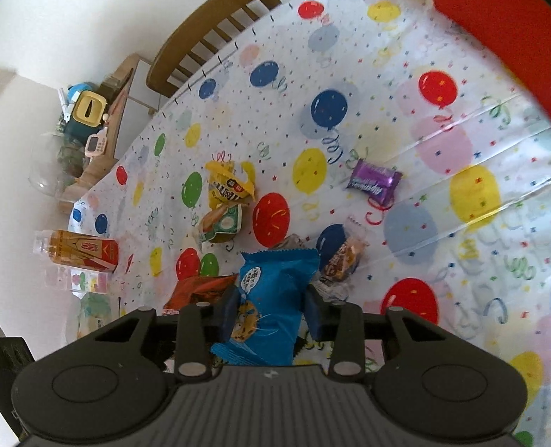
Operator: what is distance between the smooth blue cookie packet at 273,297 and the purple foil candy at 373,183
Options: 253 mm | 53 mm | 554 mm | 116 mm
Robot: 116 mm
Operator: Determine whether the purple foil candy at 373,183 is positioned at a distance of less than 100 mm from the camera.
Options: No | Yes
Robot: No
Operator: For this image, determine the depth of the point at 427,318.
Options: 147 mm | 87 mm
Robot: 147 mm
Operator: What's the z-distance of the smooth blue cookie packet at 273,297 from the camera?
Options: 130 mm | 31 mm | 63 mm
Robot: 130 mm
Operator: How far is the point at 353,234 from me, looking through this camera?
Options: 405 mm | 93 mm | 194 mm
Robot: 194 mm
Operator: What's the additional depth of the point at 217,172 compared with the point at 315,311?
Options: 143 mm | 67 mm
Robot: 143 mm
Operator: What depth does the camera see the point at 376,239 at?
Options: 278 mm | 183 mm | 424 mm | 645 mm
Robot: 183 mm
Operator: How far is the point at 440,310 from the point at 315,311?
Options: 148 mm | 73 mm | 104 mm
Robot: 104 mm
